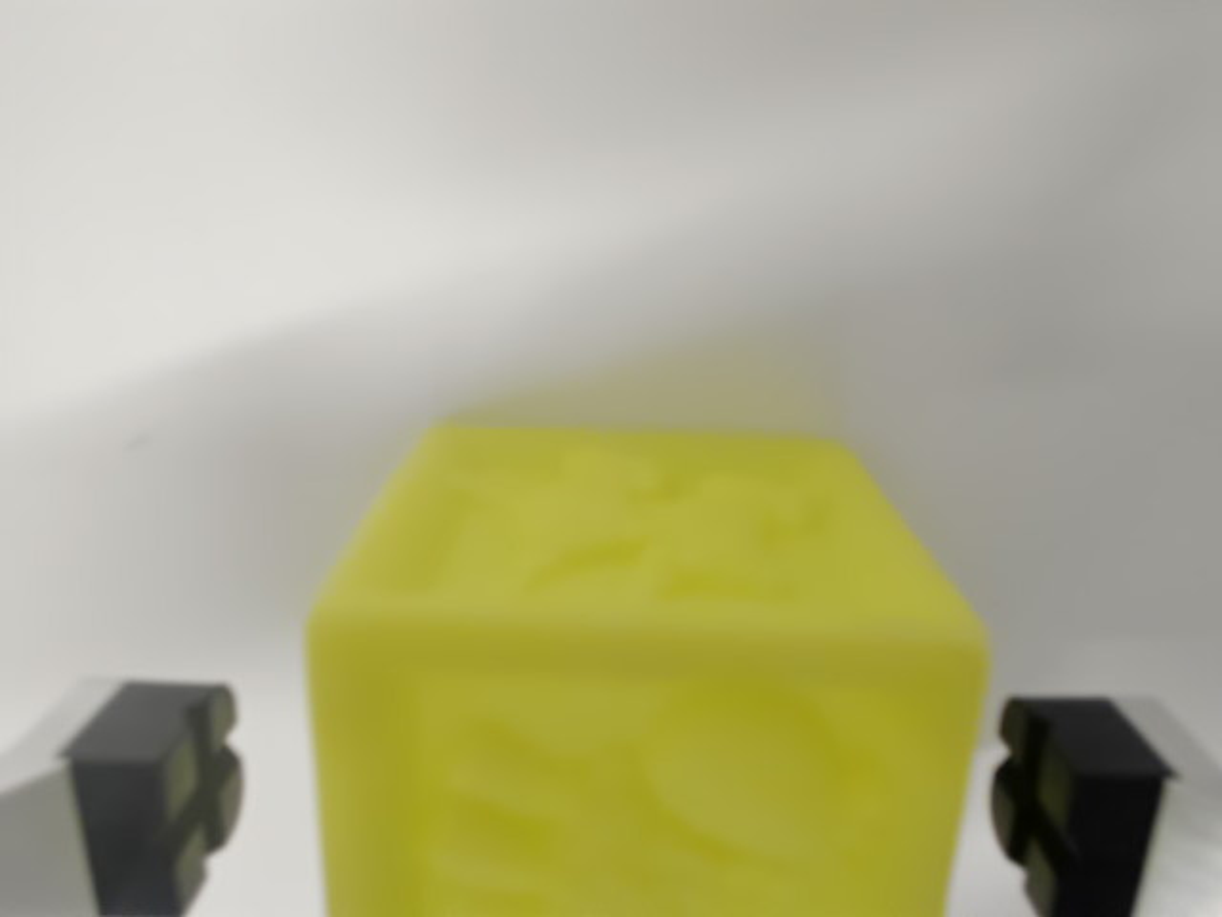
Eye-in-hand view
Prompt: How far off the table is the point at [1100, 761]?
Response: Its height is 4.1 cm.

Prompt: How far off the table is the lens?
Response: It's 12.2 cm up.

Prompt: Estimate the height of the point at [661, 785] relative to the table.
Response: It's 5.0 cm up.

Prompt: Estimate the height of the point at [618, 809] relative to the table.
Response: It's 5.1 cm up.

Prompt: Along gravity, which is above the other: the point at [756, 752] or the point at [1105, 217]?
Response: It's the point at [756, 752].

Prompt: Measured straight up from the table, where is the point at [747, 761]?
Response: Its height is 5.0 cm.

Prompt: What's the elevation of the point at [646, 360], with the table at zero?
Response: Its height is 0.0 cm.

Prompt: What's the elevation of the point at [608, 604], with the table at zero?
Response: It's 4.8 cm up.

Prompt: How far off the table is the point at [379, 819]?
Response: Its height is 5.4 cm.

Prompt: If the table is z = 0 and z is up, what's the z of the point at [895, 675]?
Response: Its height is 5.0 cm.

